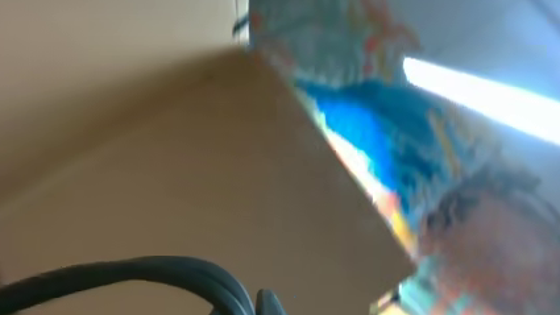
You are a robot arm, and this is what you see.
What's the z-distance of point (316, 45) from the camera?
About 268.0 centimeters.
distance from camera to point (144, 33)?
It's roughly 72.7 centimeters from the lens.
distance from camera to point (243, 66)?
The depth is 102.9 centimeters.
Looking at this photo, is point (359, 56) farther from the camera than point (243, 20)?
yes
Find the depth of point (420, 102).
Looks like 262.2 centimeters.
